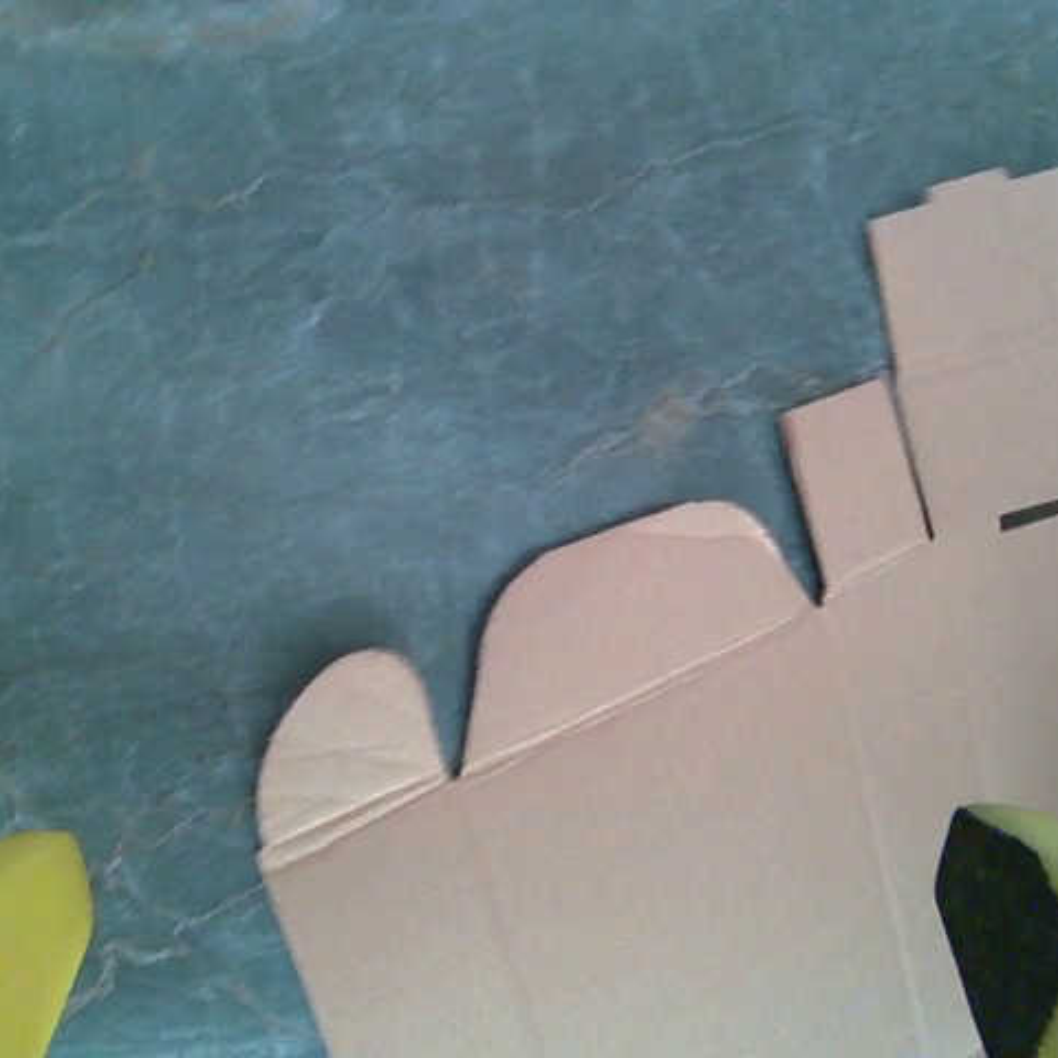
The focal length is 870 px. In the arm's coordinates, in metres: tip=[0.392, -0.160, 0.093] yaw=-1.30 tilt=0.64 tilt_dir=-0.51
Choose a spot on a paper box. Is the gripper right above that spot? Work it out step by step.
Paper box: pixel (677, 854)
Where the gripper would land: (320, 713)
Offset right in the image ≈ 0.082 m
Offset up in the image ≈ -0.042 m
Image right, in the arm's axes = (cos(yaw), sin(yaw)) = (cos(-1.30), sin(-1.30)) = (0.267, -0.964)
Image up, in the arm's axes = (-sin(yaw), cos(yaw)) = (0.964, 0.267)
Move = offset right · image right + offset up · image up = 0.082 · (0.267, -0.964) + (-0.042) · (0.964, 0.267) = (-0.019, -0.090) m
Target = tip + move = (0.392, -0.160) + (-0.019, -0.090) = (0.373, -0.250) m
Distance to move = √((-0.019)² + (-0.090)²) = 0.092 m
Lined up (within 0.02 m)? 0.092 ≥ 0.02, so no
